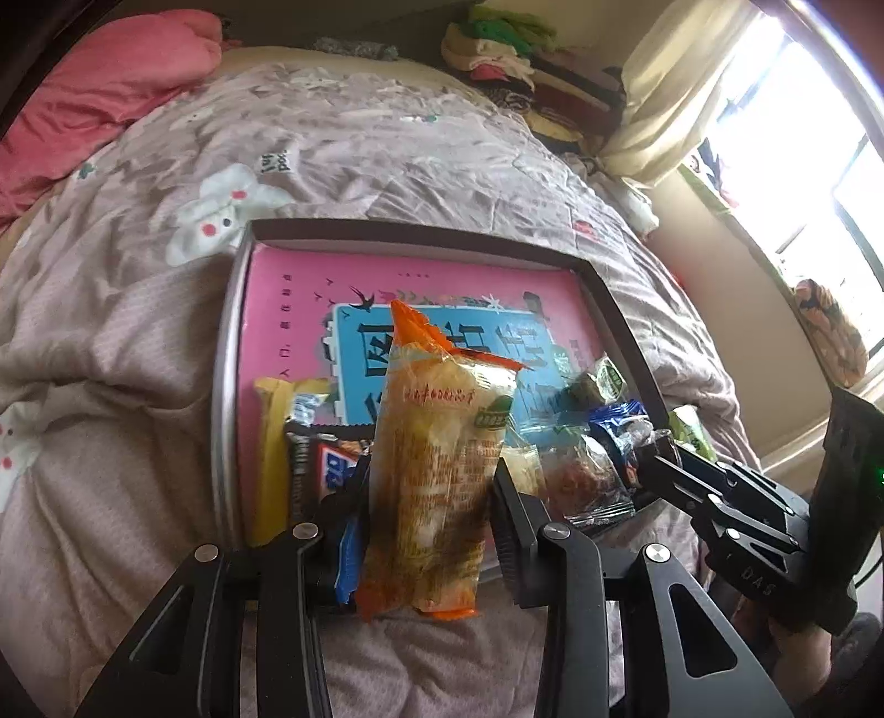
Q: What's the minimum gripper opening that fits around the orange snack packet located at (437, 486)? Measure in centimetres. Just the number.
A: 3.5
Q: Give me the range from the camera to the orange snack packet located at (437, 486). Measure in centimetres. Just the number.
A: 8.9
